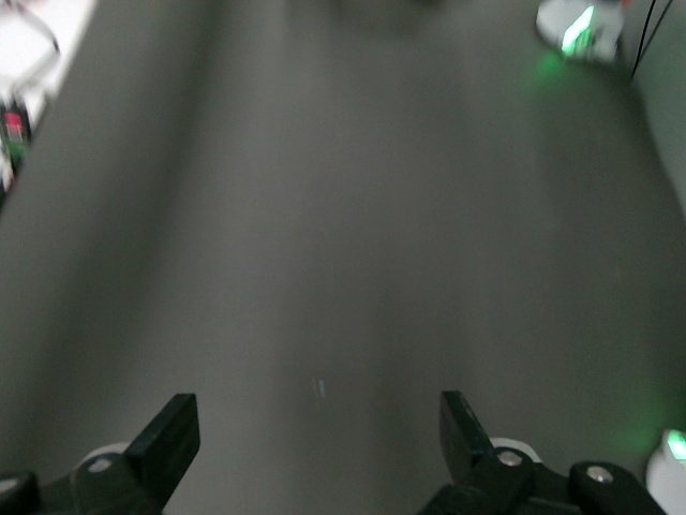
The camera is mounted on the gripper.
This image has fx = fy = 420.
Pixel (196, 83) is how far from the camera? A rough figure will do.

~70 cm.

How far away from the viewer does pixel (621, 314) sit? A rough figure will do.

~73 cm.

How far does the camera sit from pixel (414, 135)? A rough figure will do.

~77 cm.

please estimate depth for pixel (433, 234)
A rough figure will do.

~70 cm.

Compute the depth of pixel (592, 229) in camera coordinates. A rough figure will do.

~79 cm.

